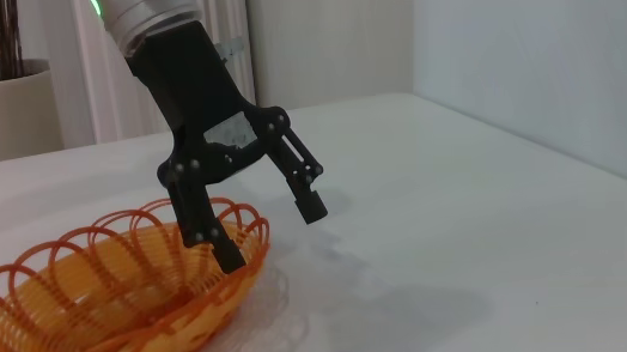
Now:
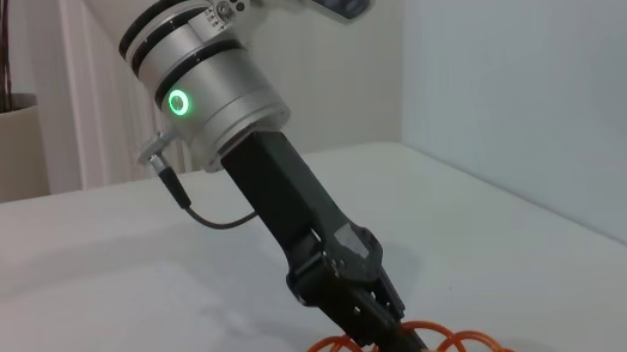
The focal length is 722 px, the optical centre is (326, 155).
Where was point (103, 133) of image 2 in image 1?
[115, 95]
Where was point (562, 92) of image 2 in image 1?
[572, 34]
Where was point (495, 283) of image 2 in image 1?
[507, 218]
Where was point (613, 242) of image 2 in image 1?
[621, 179]
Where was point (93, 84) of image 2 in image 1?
[104, 46]
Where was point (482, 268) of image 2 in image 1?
[494, 205]
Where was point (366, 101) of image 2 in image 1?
[376, 55]
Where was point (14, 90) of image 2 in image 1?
[26, 56]
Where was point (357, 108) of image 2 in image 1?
[367, 63]
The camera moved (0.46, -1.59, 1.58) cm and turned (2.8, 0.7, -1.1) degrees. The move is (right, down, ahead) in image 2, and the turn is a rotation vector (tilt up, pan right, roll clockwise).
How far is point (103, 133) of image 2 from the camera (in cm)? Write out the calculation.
Match in image 1: (115, 95)
Lens distortion: small
Without the rotation = (115, 95) rotated by (-2.8, -0.7, 1.1) degrees = (107, 126)
Parallax in y = 126 − 133 = -7 px, too small to triangulate
Depth by eye ≈ 164.1 cm
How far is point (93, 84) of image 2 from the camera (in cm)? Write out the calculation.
Match in image 1: (104, 46)
Lens distortion: small
Without the rotation = (104, 46) rotated by (-2.8, -0.7, 1.1) degrees = (98, 77)
Parallax in y = 77 − 84 = -7 px, too small to triangulate
Depth by eye ≈ 160.2 cm
